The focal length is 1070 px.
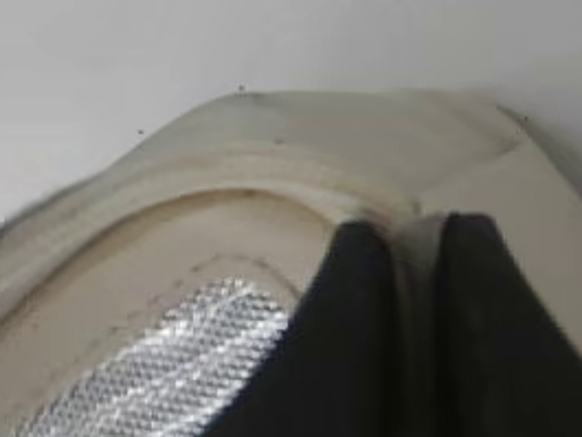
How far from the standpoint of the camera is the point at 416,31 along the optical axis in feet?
0.830

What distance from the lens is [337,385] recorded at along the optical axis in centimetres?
8.6

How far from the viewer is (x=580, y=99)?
0.238 meters

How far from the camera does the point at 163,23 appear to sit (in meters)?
0.283

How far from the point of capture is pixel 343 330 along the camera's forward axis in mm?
94

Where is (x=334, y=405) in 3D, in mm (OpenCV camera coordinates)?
(3, 14, 84)

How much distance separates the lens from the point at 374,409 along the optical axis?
0.278 ft

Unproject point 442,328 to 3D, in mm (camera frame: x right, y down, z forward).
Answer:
(14, 10, 101)

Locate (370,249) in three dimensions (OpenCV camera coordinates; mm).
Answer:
(8, 3, 108)

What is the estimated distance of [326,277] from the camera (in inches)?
4.06

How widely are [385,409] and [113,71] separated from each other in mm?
214

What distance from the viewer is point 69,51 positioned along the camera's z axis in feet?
0.976

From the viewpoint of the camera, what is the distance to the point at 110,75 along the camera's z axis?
0.960ft

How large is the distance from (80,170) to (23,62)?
0.034 metres
